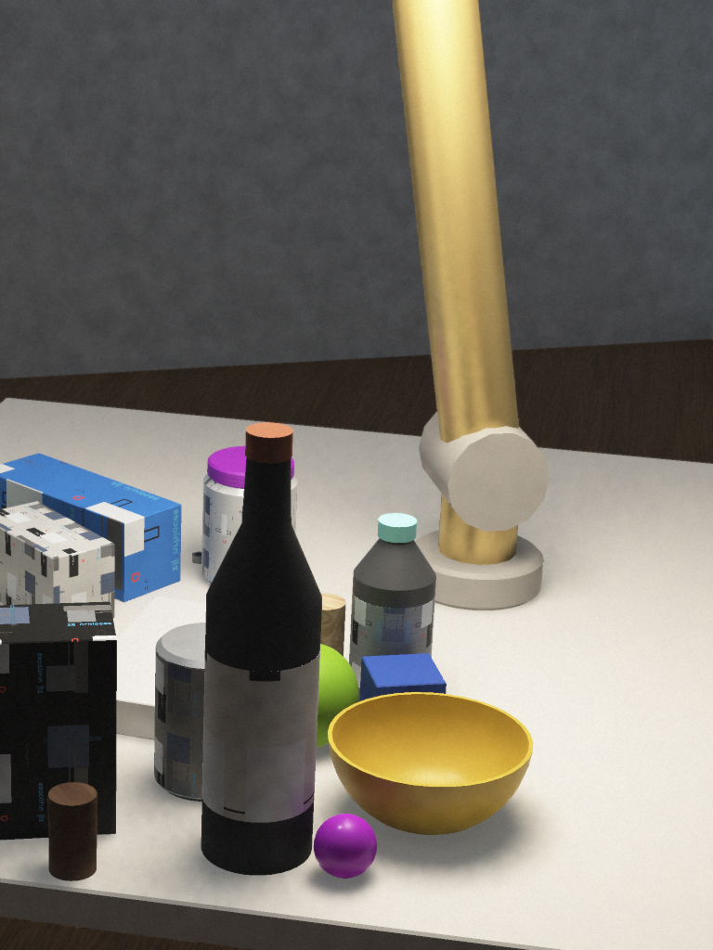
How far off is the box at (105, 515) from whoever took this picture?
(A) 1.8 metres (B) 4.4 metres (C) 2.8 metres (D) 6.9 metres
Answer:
A
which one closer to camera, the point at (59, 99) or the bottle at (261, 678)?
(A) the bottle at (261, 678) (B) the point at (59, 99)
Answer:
A
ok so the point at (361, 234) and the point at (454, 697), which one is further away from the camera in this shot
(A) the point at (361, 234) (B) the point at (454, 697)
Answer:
A
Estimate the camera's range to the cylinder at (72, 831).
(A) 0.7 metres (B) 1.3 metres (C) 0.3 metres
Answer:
B
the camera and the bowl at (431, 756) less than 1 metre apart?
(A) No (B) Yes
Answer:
A
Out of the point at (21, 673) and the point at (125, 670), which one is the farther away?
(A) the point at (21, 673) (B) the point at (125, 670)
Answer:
B
